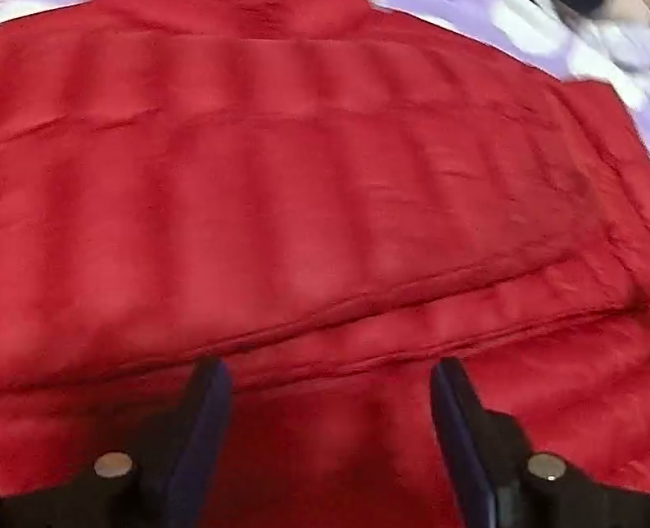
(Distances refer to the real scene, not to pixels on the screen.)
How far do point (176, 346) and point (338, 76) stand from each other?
0.15 metres

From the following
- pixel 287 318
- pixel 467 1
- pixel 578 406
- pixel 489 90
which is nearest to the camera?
pixel 287 318

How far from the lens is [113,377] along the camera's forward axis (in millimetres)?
148

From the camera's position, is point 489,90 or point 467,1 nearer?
point 489,90

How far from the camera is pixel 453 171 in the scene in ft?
0.69

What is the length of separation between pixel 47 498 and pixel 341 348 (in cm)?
11.8

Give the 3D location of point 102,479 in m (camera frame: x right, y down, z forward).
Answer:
(-0.036, 0.035, 0.072)

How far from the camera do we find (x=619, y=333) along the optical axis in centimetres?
22.7

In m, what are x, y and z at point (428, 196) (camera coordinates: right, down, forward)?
(0.040, -0.026, 0.195)

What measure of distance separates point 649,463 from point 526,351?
8.7 cm

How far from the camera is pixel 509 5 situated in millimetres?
499

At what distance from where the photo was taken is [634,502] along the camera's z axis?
6.9cm

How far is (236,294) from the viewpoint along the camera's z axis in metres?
0.15

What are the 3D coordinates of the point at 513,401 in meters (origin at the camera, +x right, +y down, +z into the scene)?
(0.076, 0.056, 0.192)

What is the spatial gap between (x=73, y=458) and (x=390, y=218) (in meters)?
0.14

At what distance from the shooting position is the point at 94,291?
142mm

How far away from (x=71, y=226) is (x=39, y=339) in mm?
39

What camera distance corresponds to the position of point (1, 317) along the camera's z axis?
131mm

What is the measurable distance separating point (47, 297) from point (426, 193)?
0.14 m

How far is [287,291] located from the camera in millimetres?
158

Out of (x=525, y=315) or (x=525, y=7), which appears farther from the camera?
(x=525, y=7)

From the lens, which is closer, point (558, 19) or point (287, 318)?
point (287, 318)

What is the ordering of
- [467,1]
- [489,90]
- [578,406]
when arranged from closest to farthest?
[578,406], [489,90], [467,1]
